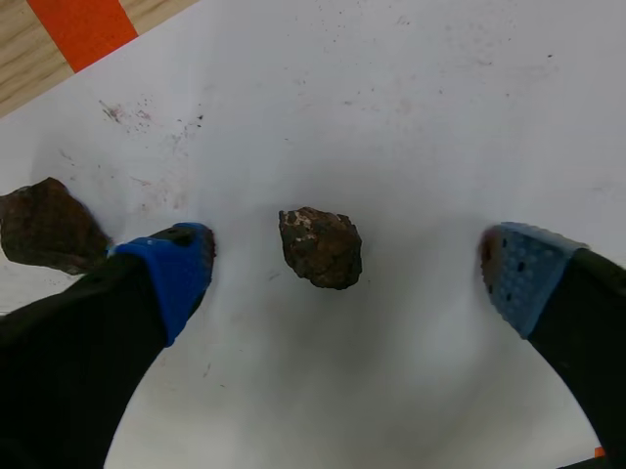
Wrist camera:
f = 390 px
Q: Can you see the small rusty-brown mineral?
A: Yep.
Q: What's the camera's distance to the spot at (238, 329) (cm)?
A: Approximately 13.3 centimetres.
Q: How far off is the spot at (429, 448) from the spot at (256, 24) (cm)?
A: Approximately 16.6 centimetres.
